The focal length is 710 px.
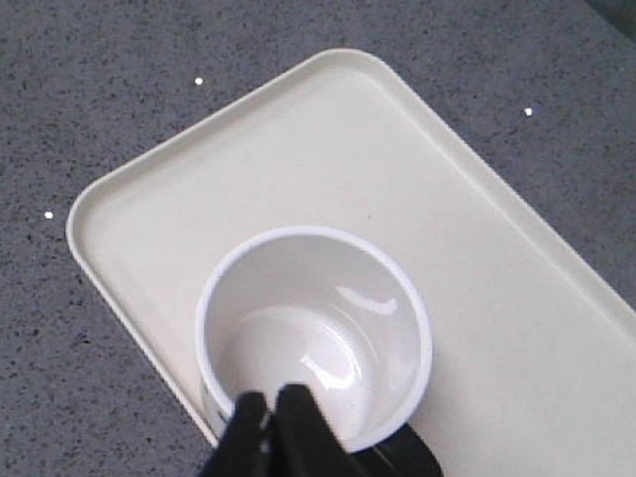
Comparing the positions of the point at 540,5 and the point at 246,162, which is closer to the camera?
the point at 246,162

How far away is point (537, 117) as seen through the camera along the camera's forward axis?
1.517 feet

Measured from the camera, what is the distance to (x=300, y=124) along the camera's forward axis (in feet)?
1.412

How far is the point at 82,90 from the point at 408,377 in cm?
26.0

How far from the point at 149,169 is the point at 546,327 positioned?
23.3 centimetres

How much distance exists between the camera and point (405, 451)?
278mm

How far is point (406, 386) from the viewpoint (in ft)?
0.937

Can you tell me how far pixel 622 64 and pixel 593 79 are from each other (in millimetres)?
27

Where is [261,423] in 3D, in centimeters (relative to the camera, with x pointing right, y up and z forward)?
(-0.8, -2.6, 9.9)

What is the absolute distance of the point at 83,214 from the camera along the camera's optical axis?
1.226ft

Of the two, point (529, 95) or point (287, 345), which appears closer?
point (287, 345)

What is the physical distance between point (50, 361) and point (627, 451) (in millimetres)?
292

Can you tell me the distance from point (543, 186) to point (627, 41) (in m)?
0.141

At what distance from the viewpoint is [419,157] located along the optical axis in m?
0.431

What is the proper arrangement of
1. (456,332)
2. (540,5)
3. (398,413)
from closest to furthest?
(398,413) → (456,332) → (540,5)

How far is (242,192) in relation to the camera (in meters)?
0.403

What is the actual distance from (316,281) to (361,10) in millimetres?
224

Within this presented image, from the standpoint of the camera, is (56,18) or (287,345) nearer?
(287,345)

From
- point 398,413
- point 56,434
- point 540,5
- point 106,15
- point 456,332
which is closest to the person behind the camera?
point 398,413

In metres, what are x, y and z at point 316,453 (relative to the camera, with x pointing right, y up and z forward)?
(0.000, -0.027, 0.090)

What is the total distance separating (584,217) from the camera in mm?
435

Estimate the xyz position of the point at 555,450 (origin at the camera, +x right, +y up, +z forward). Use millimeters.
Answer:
(118, -106, 367)

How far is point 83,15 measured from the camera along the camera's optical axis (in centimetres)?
44.2
